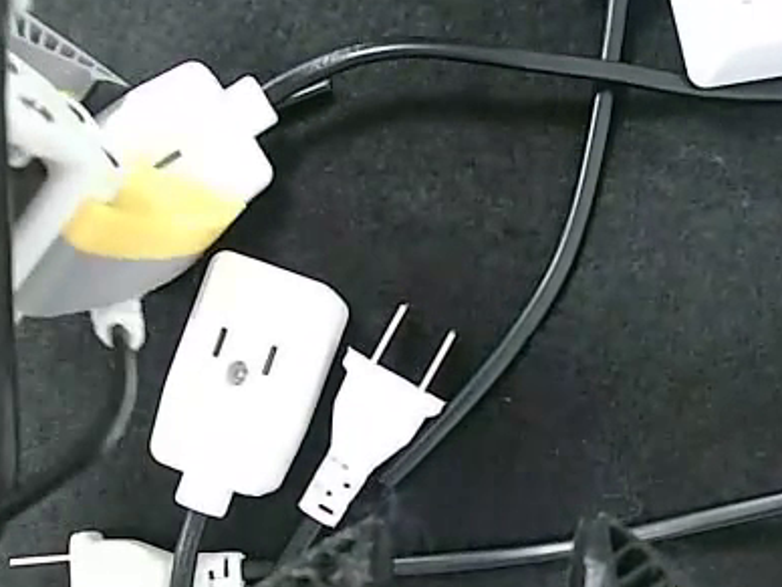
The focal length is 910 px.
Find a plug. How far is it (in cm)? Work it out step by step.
Position in the image: (377, 414)
Edge pixels: (341, 388), (404, 445)
Apparent size = sqrt((404 - 341)^2 + (445 - 388)^2) = 85 px
True size ≈ 1.9 cm
Depth = focal length * true size / apparent size = 910 * 1.9 / 85 = 20.3 cm
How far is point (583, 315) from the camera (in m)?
0.208
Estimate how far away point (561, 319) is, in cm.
20.8
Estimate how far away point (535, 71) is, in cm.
20.8
